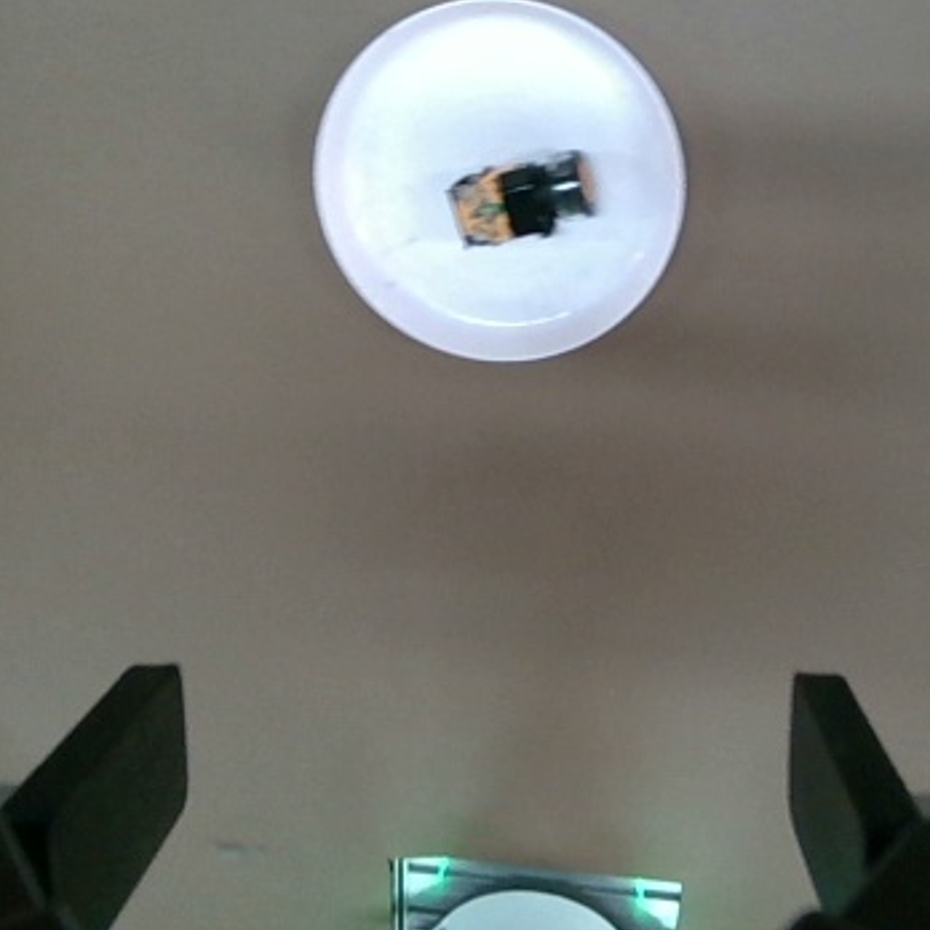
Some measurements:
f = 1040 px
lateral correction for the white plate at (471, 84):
left
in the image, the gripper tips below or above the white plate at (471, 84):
below
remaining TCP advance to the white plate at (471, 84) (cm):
37.1
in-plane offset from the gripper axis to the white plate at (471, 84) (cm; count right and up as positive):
-3.2, 13.7
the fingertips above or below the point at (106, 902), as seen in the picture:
above
